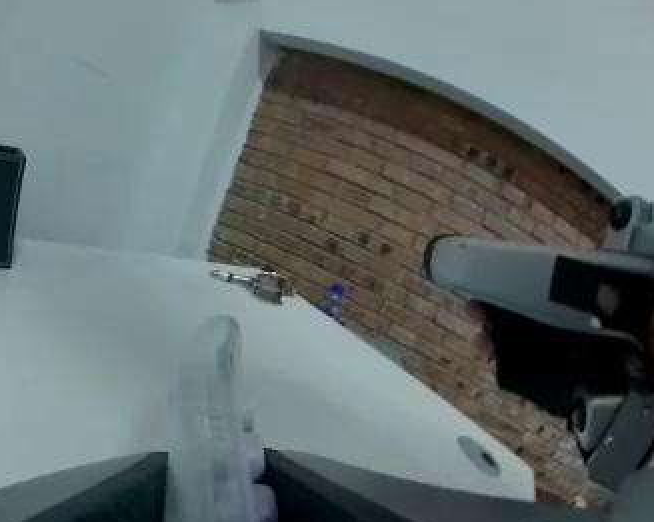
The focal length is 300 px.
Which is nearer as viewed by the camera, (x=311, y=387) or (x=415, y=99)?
(x=311, y=387)

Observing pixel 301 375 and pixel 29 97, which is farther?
pixel 29 97

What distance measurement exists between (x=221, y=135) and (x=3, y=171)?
897 millimetres

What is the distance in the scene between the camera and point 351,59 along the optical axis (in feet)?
3.384

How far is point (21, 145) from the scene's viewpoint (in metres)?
0.406

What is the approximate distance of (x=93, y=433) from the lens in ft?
0.405

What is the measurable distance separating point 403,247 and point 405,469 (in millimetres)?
985

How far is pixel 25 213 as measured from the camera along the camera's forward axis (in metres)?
0.462

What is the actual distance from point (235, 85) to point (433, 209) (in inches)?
32.31

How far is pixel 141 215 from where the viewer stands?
0.932 metres

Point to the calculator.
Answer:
(211, 381)

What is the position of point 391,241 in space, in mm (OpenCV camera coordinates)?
(240, -76, 1195)

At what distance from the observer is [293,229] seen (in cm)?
119.3

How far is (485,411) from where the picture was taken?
127.4cm

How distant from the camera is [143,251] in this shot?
0.964 meters

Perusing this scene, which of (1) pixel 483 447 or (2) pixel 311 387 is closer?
(2) pixel 311 387

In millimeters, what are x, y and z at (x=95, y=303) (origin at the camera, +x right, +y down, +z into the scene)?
(-236, 38, 247)

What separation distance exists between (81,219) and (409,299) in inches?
45.80
